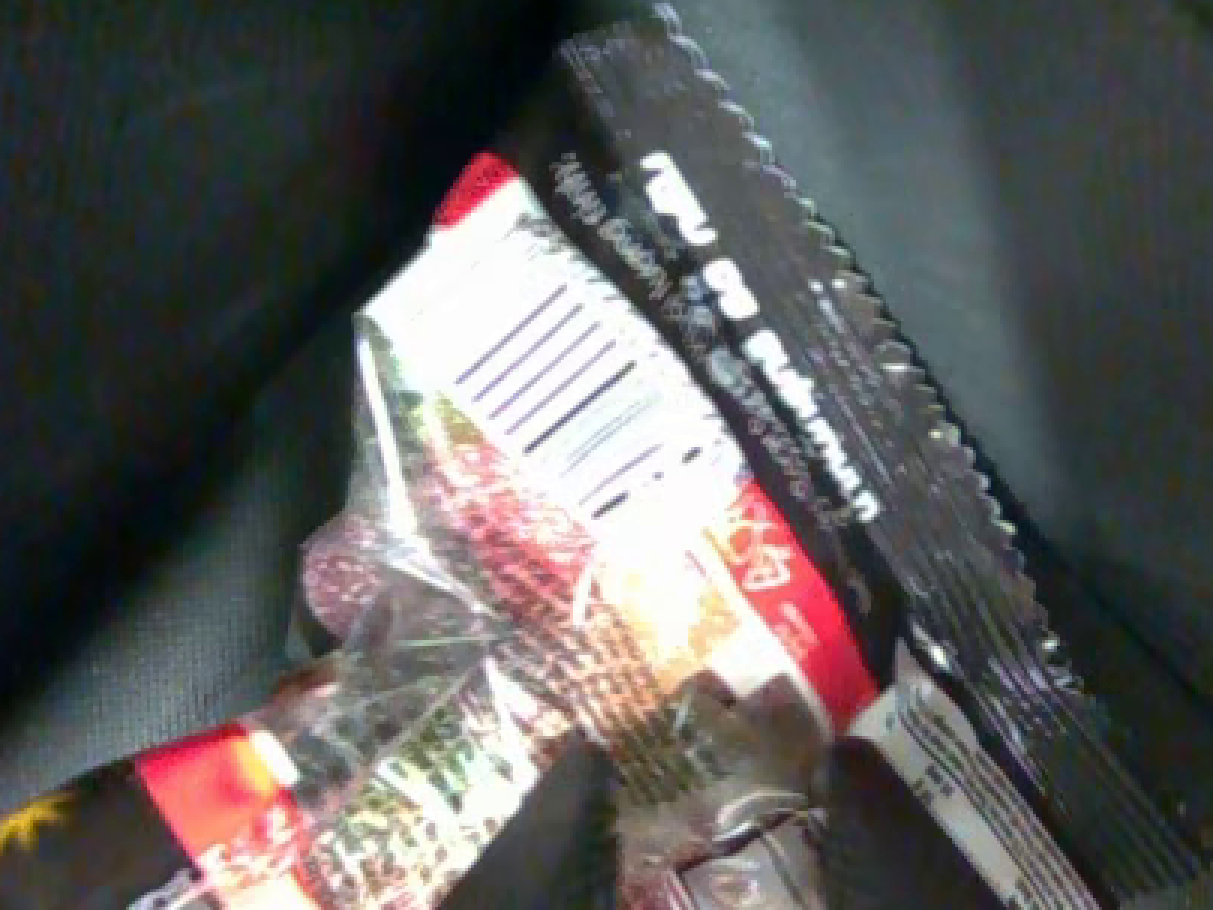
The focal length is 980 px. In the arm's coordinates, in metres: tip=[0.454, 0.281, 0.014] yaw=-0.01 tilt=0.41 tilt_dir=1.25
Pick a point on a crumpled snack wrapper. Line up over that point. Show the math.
Crumpled snack wrapper: pixel (650, 710)
Spot straight below the gripper: (700, 819)
Error right in the image: about -0.005 m
Error up in the image: about 0.011 m
Image right, in the arm's axes = (cos(yaw), sin(yaw)) = (cos(-0.01), sin(-0.01)) = (1.000, -0.010)
Image up, in the arm's axes = (-sin(yaw), cos(yaw)) = (0.010, 1.000)
Move = error right * image right + error up * image up = -0.005 * (1.000, -0.010) + 0.011 * (0.010, 1.000) = (-0.005, 0.011) m
Target = tip + move = (0.454, 0.281) + (-0.005, 0.011) = (0.449, 0.292) m
Length of the move = sqrt((-0.005)^2 + 0.011^2) = 0.012 m
Lined up to begin with (within 0.02 m)? 0.012 < 0.02, so yes
